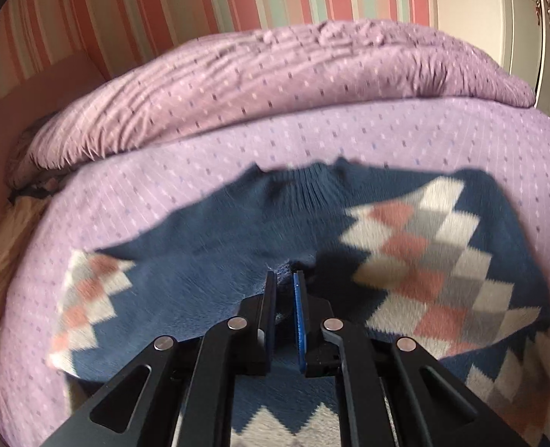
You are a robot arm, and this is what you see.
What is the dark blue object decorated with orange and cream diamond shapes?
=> It is a knitted sweater.
Could you estimate how far the navy sweater at [215, 266] is from the camera? Answer in inches. A rough figure will do. Say it as you would aloud.
=> nine inches
What is the distance between the camera and the surface at [437, 306]? Answer in inches. A rough figure will do. Say it as you would aloud.
=> six inches
Which one's nearer, the collar at [307, 189] or the surface at [138, 282]?
=> the surface at [138, 282]
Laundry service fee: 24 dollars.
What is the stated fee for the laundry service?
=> 24 dollars
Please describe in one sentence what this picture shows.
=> A black two-fingered gripper is positioned over a navy sweater with a diamond pattern, which lies on pale pink floral bedding.
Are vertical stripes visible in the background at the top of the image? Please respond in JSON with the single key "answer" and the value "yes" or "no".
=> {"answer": "yes"}
